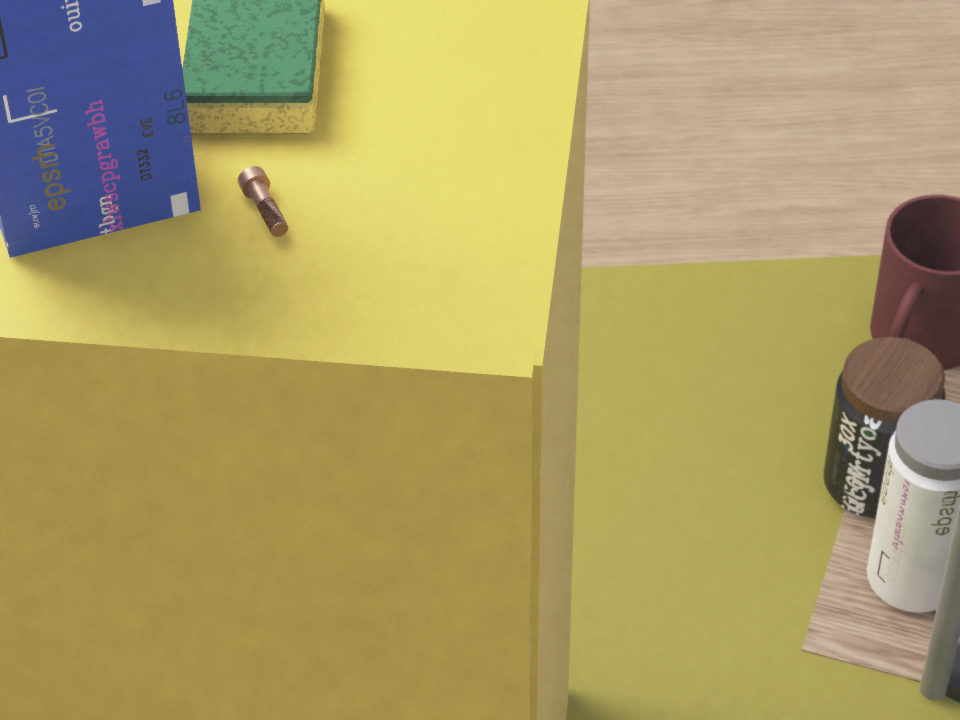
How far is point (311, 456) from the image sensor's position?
39.34 inches

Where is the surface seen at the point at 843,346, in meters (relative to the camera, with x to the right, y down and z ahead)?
(0.262, -0.010, 1.739)

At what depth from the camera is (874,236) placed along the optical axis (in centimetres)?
280.0

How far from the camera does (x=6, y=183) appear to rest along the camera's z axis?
0.966m

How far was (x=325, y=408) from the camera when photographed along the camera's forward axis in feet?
3.201

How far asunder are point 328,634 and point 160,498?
0.112 meters

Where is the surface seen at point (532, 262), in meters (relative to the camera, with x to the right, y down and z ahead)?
(0.022, -0.040, 0.992)

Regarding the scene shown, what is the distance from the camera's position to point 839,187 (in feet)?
9.370

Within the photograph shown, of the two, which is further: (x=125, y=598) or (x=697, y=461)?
(x=697, y=461)

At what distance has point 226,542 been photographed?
1049 mm

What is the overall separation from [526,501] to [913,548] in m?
0.580

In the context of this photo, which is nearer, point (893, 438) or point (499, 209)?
point (499, 209)

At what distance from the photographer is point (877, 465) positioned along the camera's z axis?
158.3 centimetres

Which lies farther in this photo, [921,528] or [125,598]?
[921,528]

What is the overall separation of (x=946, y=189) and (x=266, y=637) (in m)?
1.898

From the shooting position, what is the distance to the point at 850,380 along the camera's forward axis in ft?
5.124

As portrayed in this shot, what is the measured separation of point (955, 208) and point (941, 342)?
0.095m

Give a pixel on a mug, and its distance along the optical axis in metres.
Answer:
[916,288], 1.655 metres
